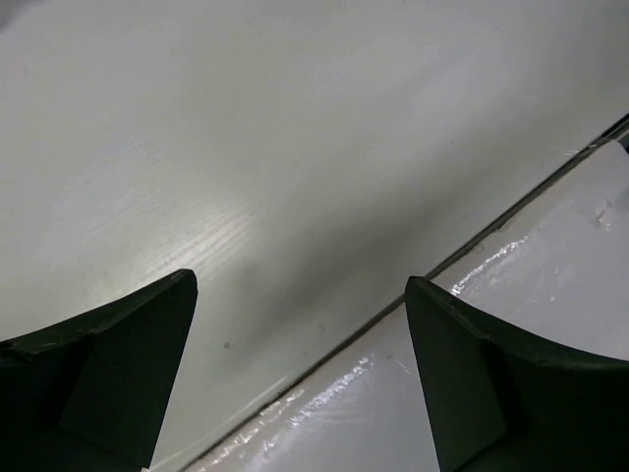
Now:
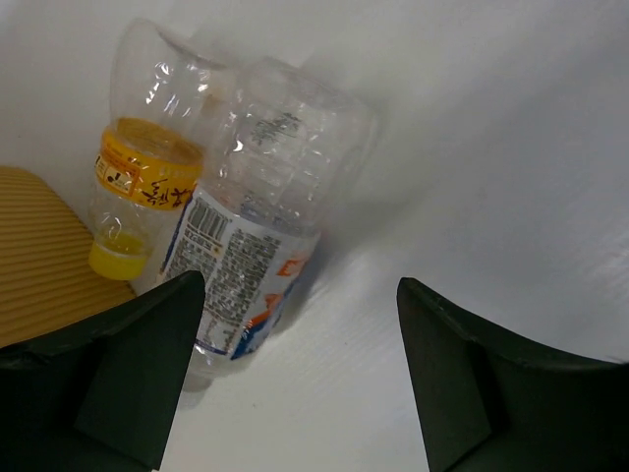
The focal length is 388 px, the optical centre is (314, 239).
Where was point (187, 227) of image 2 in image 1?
out of view
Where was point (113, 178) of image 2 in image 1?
out of view
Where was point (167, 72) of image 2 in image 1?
out of view
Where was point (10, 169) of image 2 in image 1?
out of view
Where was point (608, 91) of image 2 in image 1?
out of view
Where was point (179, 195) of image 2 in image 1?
out of view
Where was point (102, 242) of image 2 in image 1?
out of view
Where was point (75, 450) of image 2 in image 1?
on the gripper
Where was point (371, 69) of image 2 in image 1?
out of view
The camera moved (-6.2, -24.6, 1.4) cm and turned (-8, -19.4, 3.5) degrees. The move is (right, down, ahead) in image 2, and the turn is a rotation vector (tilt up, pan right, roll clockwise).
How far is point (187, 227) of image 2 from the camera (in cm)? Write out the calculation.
Same point in image 1: out of view, so can't triangulate
Depth ≈ 18.6 cm
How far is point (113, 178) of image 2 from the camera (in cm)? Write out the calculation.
Same point in image 1: out of view, so can't triangulate
Depth ≈ 19.6 cm
